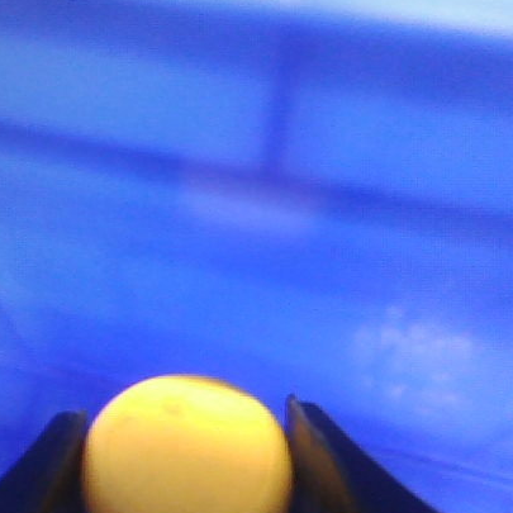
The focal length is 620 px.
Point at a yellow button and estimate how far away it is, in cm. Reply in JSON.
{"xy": [189, 471], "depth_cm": 8.7}
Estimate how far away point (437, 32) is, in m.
0.068
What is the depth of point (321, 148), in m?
0.085
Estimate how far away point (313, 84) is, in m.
0.073
